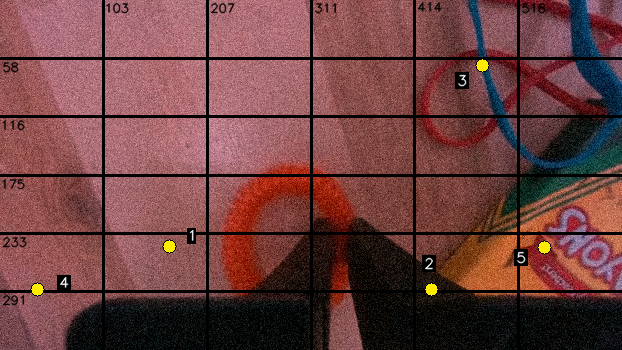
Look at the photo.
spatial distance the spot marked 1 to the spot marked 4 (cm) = 4.7
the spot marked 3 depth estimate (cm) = 9.1
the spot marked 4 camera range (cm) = 10.4
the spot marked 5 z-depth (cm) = 9.2
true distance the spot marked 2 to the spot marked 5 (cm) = 5.6
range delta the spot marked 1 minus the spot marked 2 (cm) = 4.1
